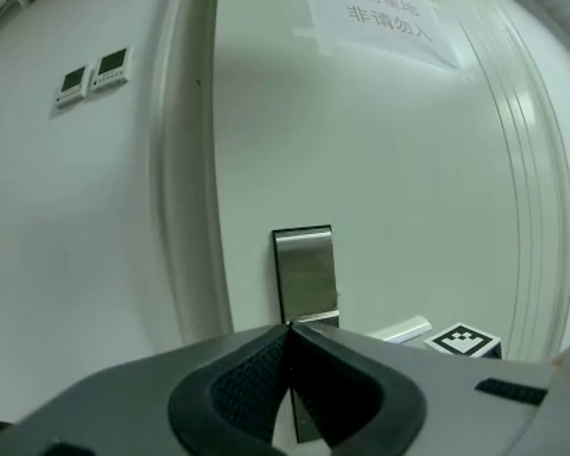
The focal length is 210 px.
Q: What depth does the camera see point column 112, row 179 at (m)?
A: 0.292
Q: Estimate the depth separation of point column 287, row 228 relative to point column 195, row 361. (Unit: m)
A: 0.175
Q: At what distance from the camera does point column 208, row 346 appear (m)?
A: 0.079
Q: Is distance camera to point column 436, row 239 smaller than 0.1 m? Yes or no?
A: no
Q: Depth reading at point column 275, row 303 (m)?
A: 0.238
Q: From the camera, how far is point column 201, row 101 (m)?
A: 0.288
